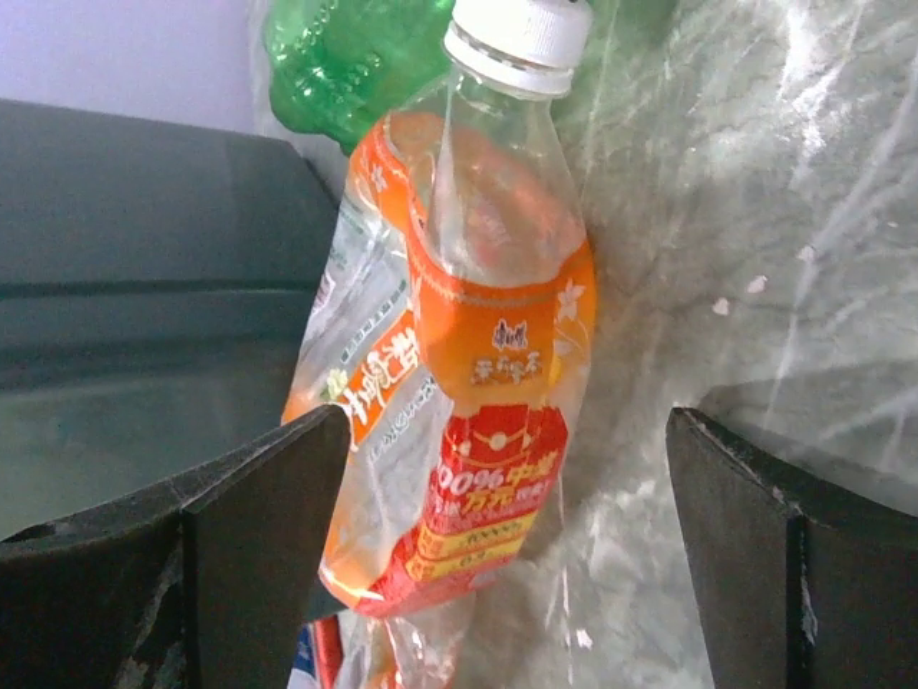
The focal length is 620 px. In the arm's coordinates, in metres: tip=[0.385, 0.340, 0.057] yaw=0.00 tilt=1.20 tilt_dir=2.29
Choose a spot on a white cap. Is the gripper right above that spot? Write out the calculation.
White cap: pixel (518, 39)
Going straight down, the gripper lands at: (508, 419)
Gap right in the image ≈ 0.011 m
Gap up in the image ≈ 0.084 m
Image right, in the arm's axes = (cos(yaw), sin(yaw)) = (cos(0.00), sin(0.00)) = (1.000, 0.000)
Image up, in the arm's axes = (-sin(yaw), cos(yaw)) = (0.000, 1.000)
Move = gap right × image right + gap up × image up = 0.011 × (1.000, 0.000) + 0.084 × (0.000, 1.000) = (0.011, 0.084) m
Target = tip + move = (0.385, 0.340) + (0.011, 0.084) = (0.396, 0.424) m
Distance to move = √(0.011² + 0.084²) = 0.085 m
Lined up (within 0.02 m)? 0.085 ≥ 0.02, so no
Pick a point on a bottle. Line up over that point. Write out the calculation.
Bottle: pixel (446, 345)
Going straight down, the gripper lands at: (508, 419)
Gap right in the image ≈ 0.000 m
Gap up in the image ≈ 0.019 m
Image right, in the arm's axes = (cos(yaw), sin(yaw)) = (cos(0.00), sin(0.00)) = (1.000, 0.000)
Image up, in the arm's axes = (-sin(yaw), cos(yaw)) = (0.000, 1.000)
Move = gap right × image right + gap up × image up = 0.000 × (1.000, 0.000) + 0.019 × (0.000, 1.000) = (0.000, 0.019) m
Target = tip + move = (0.385, 0.340) + (0.000, 0.019) = (0.385, 0.359) m
Distance to move = √(0.000² + 0.019²) = 0.019 m
Lined up before moving (within 0.02 m)? 0.019 < 0.02, so yes
